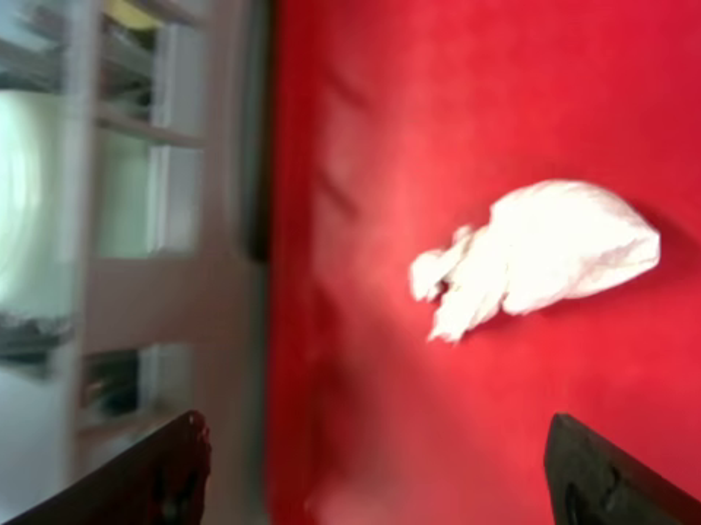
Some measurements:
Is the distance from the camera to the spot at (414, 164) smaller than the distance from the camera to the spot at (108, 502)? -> No
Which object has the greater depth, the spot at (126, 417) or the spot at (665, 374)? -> The spot at (126, 417)
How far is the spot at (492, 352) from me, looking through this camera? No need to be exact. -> Approx. 0.19 meters
